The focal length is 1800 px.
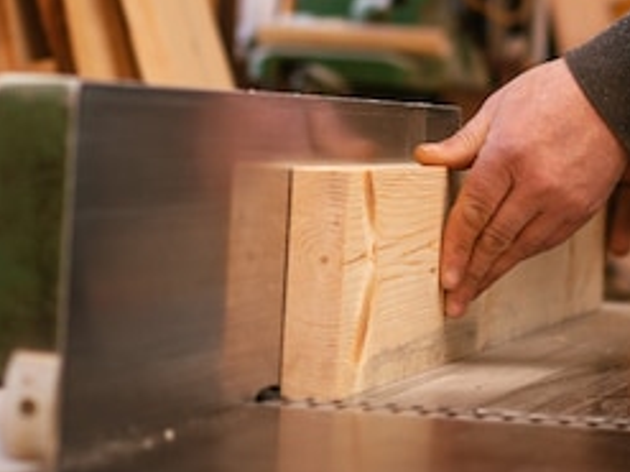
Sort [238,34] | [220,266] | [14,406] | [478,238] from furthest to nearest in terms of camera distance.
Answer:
[238,34], [478,238], [220,266], [14,406]

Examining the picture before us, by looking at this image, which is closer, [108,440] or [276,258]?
[108,440]

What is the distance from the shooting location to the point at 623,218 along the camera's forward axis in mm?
2150

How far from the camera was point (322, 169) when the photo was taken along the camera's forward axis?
1315 mm

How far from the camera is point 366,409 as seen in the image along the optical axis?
1.30 meters

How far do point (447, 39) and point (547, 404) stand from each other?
10.7ft

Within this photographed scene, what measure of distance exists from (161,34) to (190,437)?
190 centimetres

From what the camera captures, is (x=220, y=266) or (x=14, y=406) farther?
(x=220, y=266)

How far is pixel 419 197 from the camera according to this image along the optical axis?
1.44 metres

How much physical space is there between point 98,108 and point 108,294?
0.11 metres

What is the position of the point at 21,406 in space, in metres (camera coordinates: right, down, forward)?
(-0.16, 0.10, 1.01)

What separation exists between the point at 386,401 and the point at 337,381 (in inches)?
1.6

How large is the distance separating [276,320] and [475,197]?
0.85 feet

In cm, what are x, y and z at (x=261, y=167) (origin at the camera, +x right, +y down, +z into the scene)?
(-4, -5, 126)

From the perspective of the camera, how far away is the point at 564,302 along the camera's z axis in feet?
6.60

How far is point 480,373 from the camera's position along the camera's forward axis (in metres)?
1.51

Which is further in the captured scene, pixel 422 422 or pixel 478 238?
pixel 478 238

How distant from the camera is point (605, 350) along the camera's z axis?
1749mm

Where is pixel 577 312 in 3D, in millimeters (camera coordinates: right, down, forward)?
(298, 87, 2077)

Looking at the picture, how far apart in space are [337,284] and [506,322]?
481mm

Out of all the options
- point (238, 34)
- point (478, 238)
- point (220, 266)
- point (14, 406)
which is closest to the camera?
point (14, 406)

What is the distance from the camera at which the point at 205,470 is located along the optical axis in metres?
1.03

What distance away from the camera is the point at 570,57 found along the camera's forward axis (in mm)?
1518
